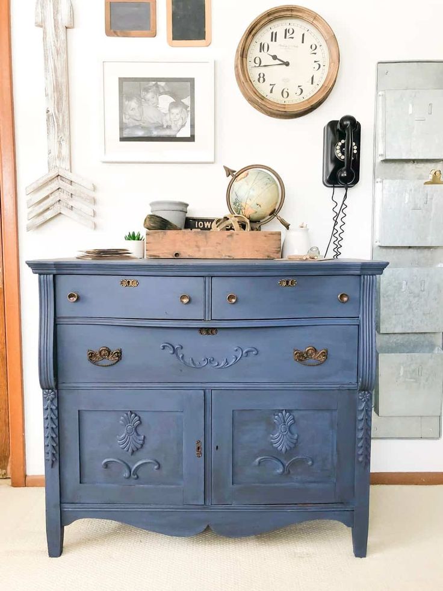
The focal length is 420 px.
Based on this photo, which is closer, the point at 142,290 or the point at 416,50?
the point at 142,290

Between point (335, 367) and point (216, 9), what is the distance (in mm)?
1704

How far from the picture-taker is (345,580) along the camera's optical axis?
4.98 feet

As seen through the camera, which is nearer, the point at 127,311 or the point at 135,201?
the point at 127,311

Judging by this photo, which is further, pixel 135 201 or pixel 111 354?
pixel 135 201

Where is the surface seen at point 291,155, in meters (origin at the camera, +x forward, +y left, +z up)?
(2.03, -0.34, 0.68)

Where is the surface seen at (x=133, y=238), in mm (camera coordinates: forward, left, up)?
(1904, 400, 258)

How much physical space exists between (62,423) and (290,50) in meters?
1.90

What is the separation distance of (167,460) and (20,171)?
152 centimetres

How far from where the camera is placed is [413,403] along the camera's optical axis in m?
2.11

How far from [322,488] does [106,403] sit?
0.87 m

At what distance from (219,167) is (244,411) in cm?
116

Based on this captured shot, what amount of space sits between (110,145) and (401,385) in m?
1.86

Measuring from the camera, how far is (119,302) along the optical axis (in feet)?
4.96

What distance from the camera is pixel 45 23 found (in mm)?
1925

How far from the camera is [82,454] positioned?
61.8 inches

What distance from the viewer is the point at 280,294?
1.51 meters

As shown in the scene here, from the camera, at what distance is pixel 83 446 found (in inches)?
61.7

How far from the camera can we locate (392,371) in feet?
6.87

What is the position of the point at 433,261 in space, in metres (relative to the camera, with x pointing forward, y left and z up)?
(2.09, -1.06, 0.17)

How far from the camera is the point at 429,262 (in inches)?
82.3
